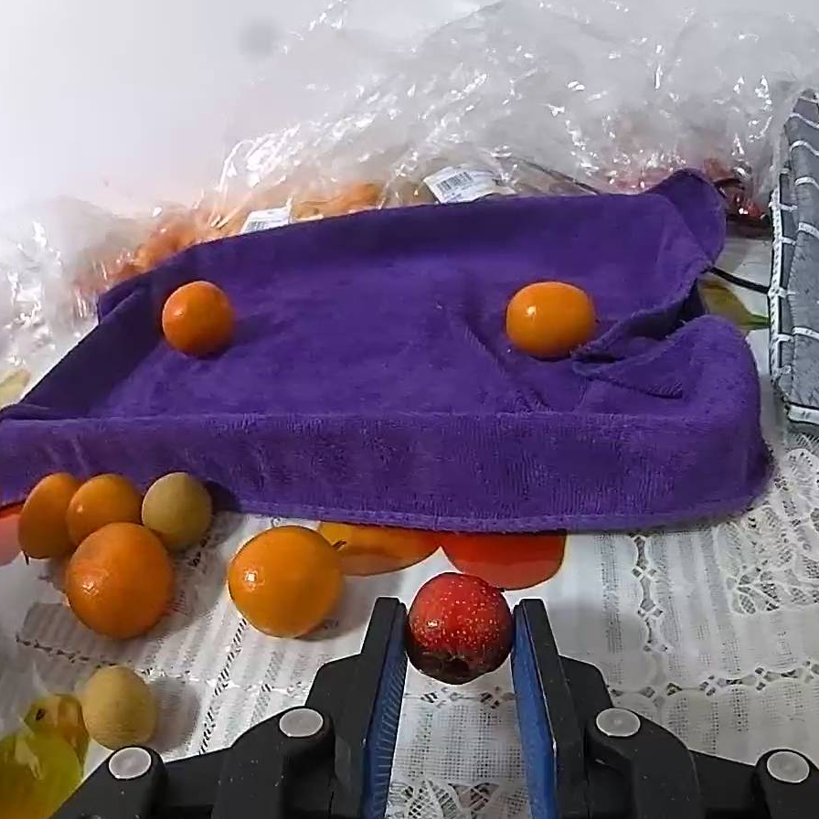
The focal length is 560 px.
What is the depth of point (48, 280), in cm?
36.6
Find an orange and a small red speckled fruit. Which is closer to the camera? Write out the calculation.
Orange: pixel (120, 574), depth ≈ 15.2 cm
Small red speckled fruit: pixel (460, 623), depth ≈ 10.6 cm
Compare the depths: 10.6 < 15.2
Closer to the camera: small red speckled fruit
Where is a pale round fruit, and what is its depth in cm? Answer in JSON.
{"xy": [120, 714], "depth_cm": 12.5}
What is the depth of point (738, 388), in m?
0.149
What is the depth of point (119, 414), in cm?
26.2
